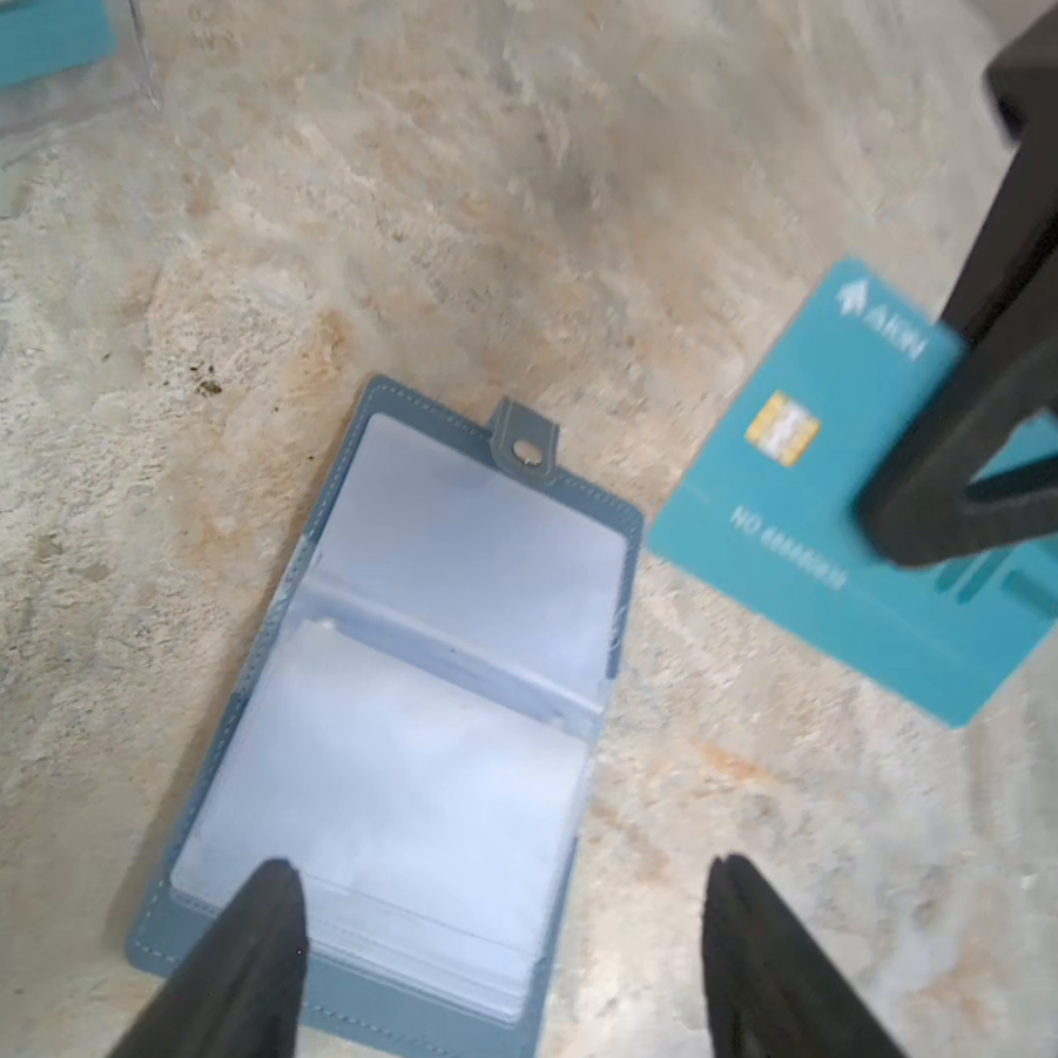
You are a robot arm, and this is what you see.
(1) Which side of the teal credit card at <755, 526> would you tap to send it away from the middle of the picture, right or left?
Solution: left
(2) Which vertical rule-of-thirds line is the teal credit card at <755, 526> nearer to: left or right?
Solution: right
